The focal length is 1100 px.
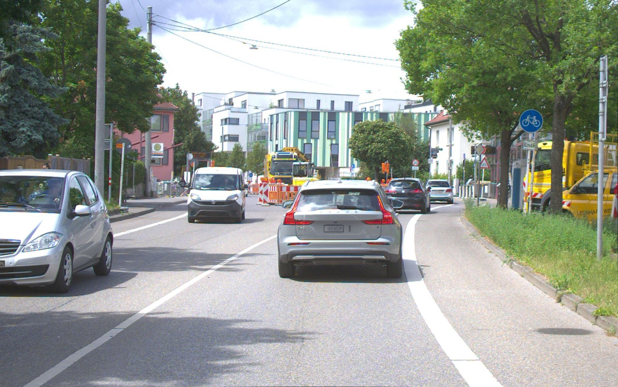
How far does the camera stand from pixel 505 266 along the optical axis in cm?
1874

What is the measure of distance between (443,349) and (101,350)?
9.91 feet

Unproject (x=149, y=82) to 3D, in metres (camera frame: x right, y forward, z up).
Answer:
(-7.18, 50.15, 4.83)

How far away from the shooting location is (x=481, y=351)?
990 cm

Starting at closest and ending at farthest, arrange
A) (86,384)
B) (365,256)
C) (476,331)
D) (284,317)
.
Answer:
(86,384) → (476,331) → (284,317) → (365,256)

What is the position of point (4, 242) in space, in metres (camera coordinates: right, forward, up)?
(-3.92, 14.31, -0.68)

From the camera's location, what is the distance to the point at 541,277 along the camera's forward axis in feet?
52.0

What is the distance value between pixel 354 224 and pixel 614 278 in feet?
11.7

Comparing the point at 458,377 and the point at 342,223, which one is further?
the point at 342,223

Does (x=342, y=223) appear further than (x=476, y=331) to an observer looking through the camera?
Yes

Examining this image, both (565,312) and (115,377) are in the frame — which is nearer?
(115,377)

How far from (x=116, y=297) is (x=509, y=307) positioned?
4917 millimetres

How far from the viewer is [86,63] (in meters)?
54.7

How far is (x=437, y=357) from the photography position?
375 inches

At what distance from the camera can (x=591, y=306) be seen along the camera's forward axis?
40.2ft

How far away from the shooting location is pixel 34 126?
4311 centimetres

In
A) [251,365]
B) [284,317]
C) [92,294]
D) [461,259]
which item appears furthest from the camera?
[461,259]

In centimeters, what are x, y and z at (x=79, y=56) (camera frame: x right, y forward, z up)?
(-1078, 5225, 626)

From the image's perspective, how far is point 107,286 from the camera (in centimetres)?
1536

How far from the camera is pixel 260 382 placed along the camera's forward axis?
8282 mm

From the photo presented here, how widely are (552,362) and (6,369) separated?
4.53 meters

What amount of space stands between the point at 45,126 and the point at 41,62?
26.5 ft

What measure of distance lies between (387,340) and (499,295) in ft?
13.9
